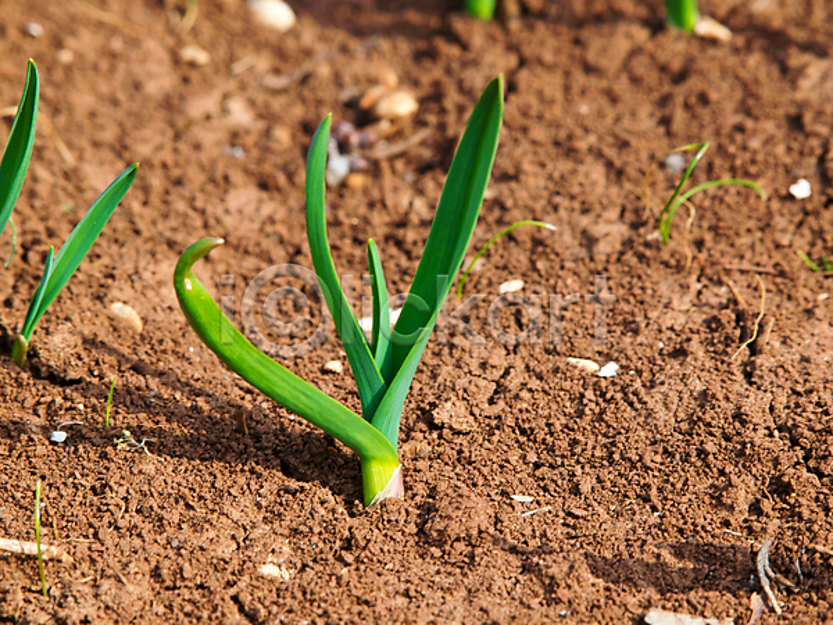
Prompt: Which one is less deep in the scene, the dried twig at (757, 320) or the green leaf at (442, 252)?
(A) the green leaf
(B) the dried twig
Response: A

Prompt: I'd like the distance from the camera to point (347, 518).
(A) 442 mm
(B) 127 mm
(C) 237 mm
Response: A

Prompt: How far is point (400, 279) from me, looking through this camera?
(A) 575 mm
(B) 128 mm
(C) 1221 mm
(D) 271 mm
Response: A

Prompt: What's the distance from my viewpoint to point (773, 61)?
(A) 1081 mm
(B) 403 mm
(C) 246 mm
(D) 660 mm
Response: D

